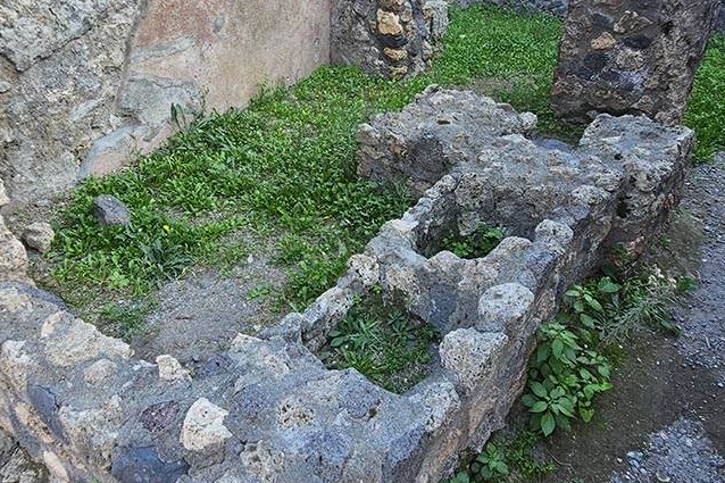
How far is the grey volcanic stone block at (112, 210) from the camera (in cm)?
388.3
